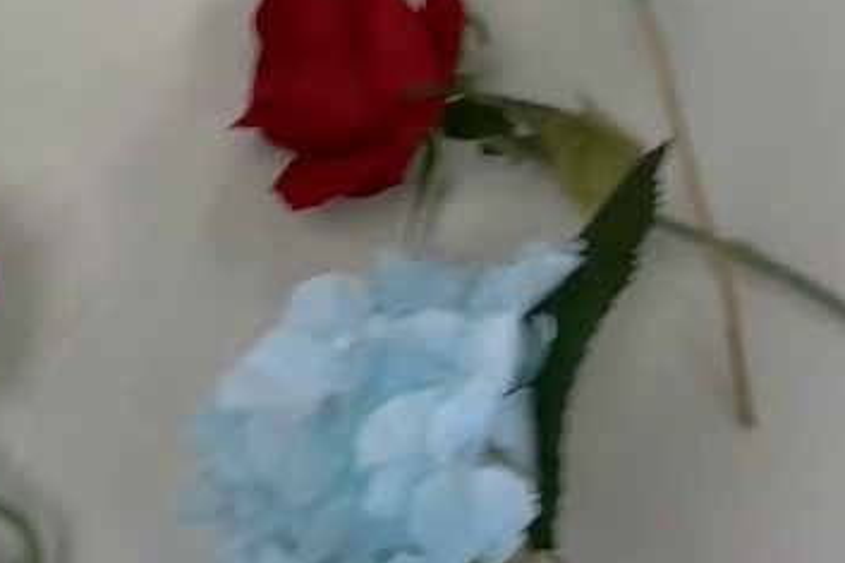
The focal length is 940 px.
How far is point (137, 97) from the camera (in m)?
0.325
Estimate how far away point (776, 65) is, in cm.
36.8
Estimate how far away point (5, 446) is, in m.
0.296
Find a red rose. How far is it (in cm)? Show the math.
Position in the image: (341, 63)
Endpoints: (257, 63), (441, 95)
Size in pixels = √((441 − 257)² + (95 − 63)²) = 187 px
Real size ≈ 5.8 cm
Distance = focal length × real size / size in pixels = 940 × 5.8 / 187 = 29.2 cm
